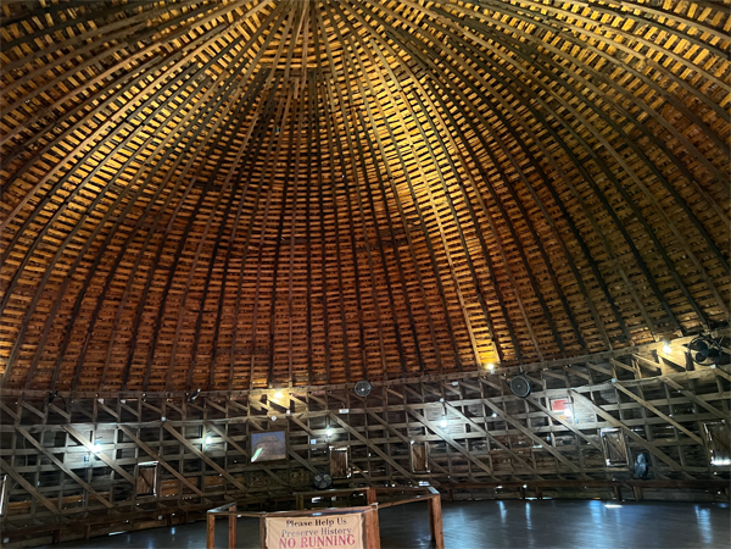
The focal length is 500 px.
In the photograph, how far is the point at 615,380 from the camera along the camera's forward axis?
16.1 metres

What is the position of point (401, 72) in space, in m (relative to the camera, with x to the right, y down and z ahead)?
(0.94, -5.28, 13.15)

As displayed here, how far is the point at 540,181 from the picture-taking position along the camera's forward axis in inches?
577

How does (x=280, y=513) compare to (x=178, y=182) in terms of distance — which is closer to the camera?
(x=280, y=513)

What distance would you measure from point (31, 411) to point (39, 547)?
4.07m

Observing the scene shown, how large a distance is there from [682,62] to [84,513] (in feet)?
66.0

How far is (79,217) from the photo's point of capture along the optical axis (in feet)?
47.1

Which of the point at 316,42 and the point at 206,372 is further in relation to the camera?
the point at 206,372

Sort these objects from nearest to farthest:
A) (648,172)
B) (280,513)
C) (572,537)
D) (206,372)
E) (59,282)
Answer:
1. (280,513)
2. (572,537)
3. (648,172)
4. (59,282)
5. (206,372)

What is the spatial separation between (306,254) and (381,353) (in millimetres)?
4676

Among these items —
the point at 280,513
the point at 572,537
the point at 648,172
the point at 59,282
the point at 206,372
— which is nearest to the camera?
the point at 280,513

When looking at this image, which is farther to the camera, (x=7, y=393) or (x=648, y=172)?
(x=7, y=393)

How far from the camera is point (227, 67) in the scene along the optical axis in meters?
12.2

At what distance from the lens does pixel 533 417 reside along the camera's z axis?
17.3 metres

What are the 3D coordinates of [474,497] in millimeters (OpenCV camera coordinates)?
(3830, 7809, 17625)

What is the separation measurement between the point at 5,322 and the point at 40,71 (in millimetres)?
8292

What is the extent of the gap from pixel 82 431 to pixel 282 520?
1115 centimetres

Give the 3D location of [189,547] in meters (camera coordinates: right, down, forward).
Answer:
(-4.33, 6.70, 12.35)

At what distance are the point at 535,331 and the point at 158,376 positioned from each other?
13366 mm

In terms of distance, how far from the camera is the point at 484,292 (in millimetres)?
17234

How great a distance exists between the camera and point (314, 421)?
18.9 meters

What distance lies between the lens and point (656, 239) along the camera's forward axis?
45.1ft

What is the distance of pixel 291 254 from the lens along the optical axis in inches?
697
